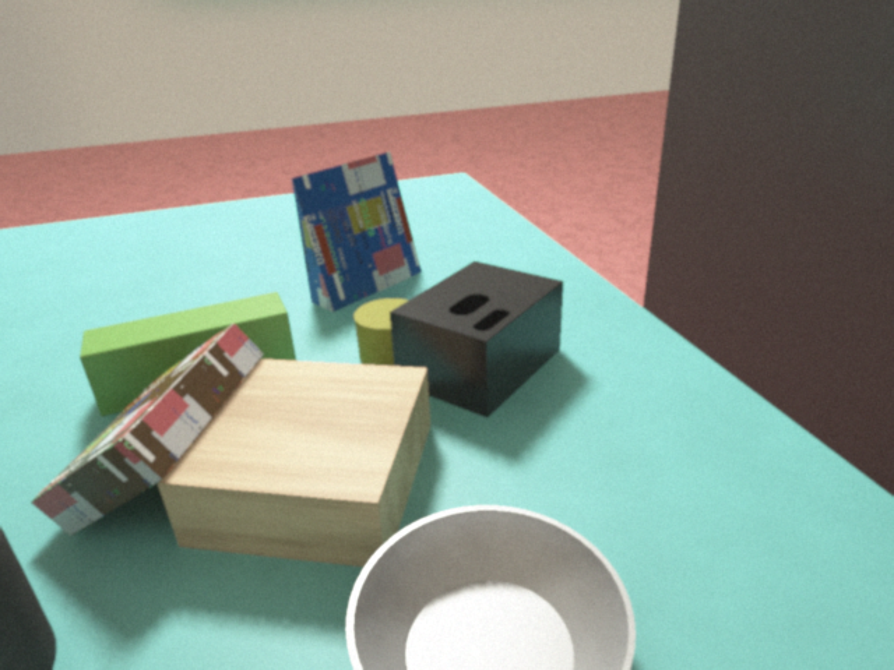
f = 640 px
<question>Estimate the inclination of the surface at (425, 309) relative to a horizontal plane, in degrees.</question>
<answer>About 0 degrees</answer>
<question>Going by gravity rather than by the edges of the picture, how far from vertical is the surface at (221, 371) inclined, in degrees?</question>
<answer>About 35 degrees</answer>
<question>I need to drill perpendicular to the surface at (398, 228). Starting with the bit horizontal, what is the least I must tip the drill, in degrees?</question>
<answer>About 16 degrees</answer>
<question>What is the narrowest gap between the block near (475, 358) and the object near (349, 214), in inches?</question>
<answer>About 4 in</answer>
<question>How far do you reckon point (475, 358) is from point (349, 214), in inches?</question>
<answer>About 8 in</answer>
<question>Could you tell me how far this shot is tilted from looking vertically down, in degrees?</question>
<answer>About 61 degrees</answer>
